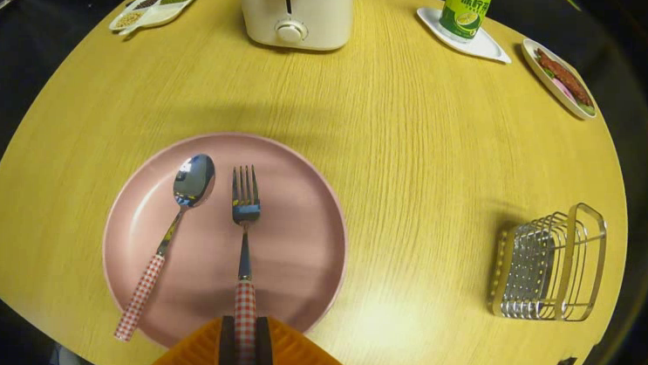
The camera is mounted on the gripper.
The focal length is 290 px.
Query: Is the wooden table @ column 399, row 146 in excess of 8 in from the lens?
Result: yep
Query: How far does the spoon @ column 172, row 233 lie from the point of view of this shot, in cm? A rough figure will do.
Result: 21
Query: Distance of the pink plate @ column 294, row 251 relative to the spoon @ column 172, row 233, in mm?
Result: 106
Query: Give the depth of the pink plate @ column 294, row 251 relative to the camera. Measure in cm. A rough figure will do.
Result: 22
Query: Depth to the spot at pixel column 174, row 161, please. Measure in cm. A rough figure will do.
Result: 24
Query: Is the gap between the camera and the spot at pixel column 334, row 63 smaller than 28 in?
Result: yep
